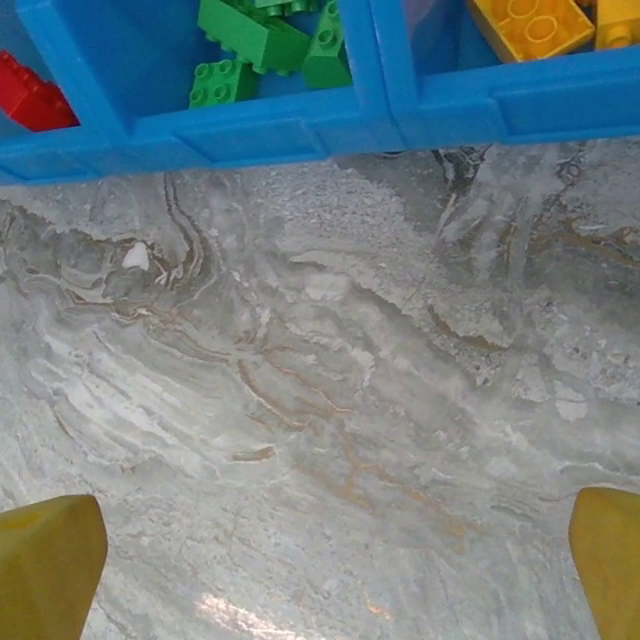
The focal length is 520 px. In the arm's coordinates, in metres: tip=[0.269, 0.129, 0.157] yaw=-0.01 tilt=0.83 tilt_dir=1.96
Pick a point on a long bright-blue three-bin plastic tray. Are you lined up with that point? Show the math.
Long bright-blue three-bin plastic tray: pixel (432, 87)
Going straight down, the gripper lands at: (469, 496)
Offset right in the image ≈ 0.010 m, after correcting for the viewing angle (in raw pixels, the point is left of the landing spot)
Offset up in the image ≈ 0.155 m
Image right, in the arm's axes = (cos(yaw), sin(yaw)) = (cos(-0.01), sin(-0.01)) = (1.000, -0.010)
Image up, in the arm's axes = (-sin(yaw), cos(yaw)) = (0.010, 1.000)
Move = offset right × image right + offset up × image up = 0.010 × (1.000, -0.010) + 0.155 × (0.010, 1.000) = (0.012, 0.155) m
New position = tip + move = (0.269, 0.129) + (0.012, 0.155) = (0.281, 0.284) m
Distance to move = √(0.012² + 0.155²) = 0.155 m
Lined up (within 0.02 m)? 0.155 ≥ 0.02, so no
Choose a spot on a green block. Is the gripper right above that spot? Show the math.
Green block: pixel (264, 40)
Going straight down, the gripper lands at: (469, 496)
Offset right in the image ≈ -0.077 m
Offset up in the image ≈ 0.229 m
Image right, in the arm's axes = (cos(yaw), sin(yaw)) = (cos(-0.01), sin(-0.01)) = (1.000, -0.010)
Image up, in the arm's axes = (-sin(yaw), cos(yaw)) = (0.010, 1.000)
Move = offset right × image right + offset up × image up = -0.077 × (1.000, -0.010) + 0.229 × (0.010, 1.000) = (-0.075, 0.230) m
New position = tip + move = (0.269, 0.129) + (-0.075, 0.230) = (0.194, 0.359) m
Distance to move = √((-0.075)² + 0.230²) = 0.242 m
Lined up (within 0.02 m)? 0.242 ≥ 0.02, so no
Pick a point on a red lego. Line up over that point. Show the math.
Red lego: pixel (32, 103)
Going straight down, the gripper lands at: (469, 496)
Offset right in the image ≈ -0.218 m
Offset up in the image ≈ 0.220 m
Image right, in the arm's axes = (cos(yaw), sin(yaw)) = (cos(-0.01), sin(-0.01)) = (1.000, -0.010)
Image up, in the arm's axes = (-sin(yaw), cos(yaw)) = (0.010, 1.000)
Move = offset right × image right + offset up × image up = -0.218 × (1.000, -0.010) + 0.220 × (0.010, 1.000) = (-0.216, 0.222) m
New position = tip + move = (0.269, 0.129) + (-0.216, 0.222) = (0.053, 0.351) m
Distance to move = √((-0.216)² + 0.222²) = 0.310 m
Already lined up (within 0.02 m)? 0.310 ≥ 0.02, so no
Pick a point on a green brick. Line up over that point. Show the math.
Green brick: pixel (228, 80)
Going straight down, the gripper lands at: (469, 496)
Offset right in the image ≈ -0.108 m
Offset up in the image ≈ 0.226 m
Image right, in the arm's axes = (cos(yaw), sin(yaw)) = (cos(-0.01), sin(-0.01)) = (1.000, -0.010)
Image up, in the arm's axes = (-sin(yaw), cos(yaw)) = (0.010, 1.000)
Move = offset right × image right + offset up × image up = -0.108 × (1.000, -0.010) + 0.226 × (0.010, 1.000) = (-0.106, 0.227) m
New position = tip + move = (0.269, 0.129) + (-0.106, 0.227) = (0.163, 0.356) m
Distance to move = √((-0.106)² + 0.227²) = 0.251 m
Already lined up (within 0.02 m)? 0.251 ≥ 0.02, so no
